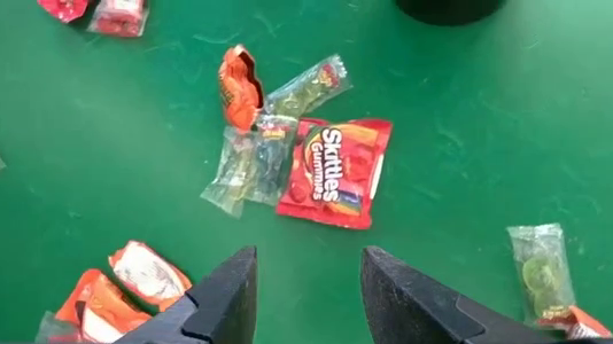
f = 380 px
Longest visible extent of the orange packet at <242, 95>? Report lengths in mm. 77
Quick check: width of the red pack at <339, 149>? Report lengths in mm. 70
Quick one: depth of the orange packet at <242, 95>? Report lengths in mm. 320
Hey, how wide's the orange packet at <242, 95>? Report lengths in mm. 37
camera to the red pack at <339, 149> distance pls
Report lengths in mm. 302
